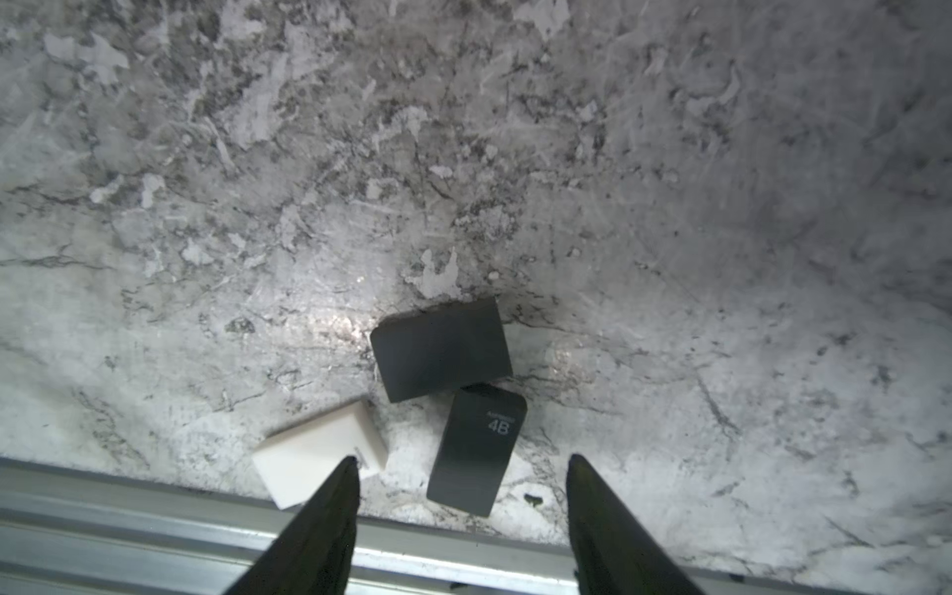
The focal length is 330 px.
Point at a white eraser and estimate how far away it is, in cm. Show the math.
Pixel: (315, 464)
Edges: (260, 477), (379, 431)
Span in pixels = √((379 - 260)² + (477 - 431)²) = 128 px
Actual span ≈ 4.7 cm
Distance from the camera = focal length × actual span / span in pixels = 330 × 4.7 / 128 = 12.1 cm
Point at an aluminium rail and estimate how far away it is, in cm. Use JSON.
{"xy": [155, 515], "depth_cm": 14.4}
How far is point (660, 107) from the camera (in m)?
0.103
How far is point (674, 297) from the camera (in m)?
0.115
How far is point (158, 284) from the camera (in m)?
0.122
